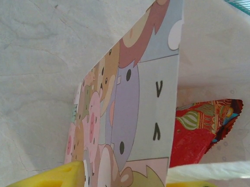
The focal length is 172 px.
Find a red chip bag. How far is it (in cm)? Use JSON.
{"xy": [200, 126], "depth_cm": 15.0}
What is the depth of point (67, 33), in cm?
30.8
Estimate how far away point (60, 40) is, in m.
0.304
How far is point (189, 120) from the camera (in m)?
0.153
